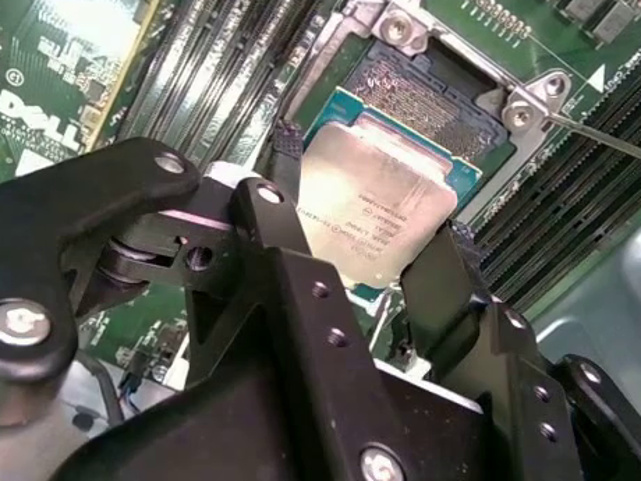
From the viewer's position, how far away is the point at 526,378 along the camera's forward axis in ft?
0.311

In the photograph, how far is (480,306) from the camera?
0.126 meters

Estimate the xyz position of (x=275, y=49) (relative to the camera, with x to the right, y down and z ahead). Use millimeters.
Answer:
(-13, -55, 160)

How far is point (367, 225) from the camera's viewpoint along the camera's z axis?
149 mm

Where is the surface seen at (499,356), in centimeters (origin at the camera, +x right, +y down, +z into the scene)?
(3.3, 2.2, 10.3)

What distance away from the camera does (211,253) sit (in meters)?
0.107

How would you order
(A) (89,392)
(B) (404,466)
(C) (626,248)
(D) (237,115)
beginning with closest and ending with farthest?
(B) (404,466), (D) (237,115), (C) (626,248), (A) (89,392)

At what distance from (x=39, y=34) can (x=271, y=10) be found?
6.8cm

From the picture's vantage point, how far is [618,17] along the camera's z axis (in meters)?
0.149

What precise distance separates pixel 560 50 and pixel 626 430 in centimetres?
10.9

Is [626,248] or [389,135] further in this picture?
[626,248]

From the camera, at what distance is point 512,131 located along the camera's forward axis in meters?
0.169

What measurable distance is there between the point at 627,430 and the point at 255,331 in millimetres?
70

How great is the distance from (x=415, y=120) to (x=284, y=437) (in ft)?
0.405

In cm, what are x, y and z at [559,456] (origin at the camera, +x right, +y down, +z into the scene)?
(3.5, 3.2, 8.0)

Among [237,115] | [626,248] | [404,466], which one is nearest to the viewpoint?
[404,466]

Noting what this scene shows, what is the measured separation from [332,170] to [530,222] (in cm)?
8.6

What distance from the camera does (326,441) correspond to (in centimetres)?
6.2

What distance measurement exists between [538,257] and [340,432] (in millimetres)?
156

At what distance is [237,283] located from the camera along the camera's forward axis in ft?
0.361

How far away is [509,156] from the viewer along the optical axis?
0.178 m

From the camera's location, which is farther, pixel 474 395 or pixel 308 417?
pixel 474 395

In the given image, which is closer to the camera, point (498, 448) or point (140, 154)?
point (498, 448)
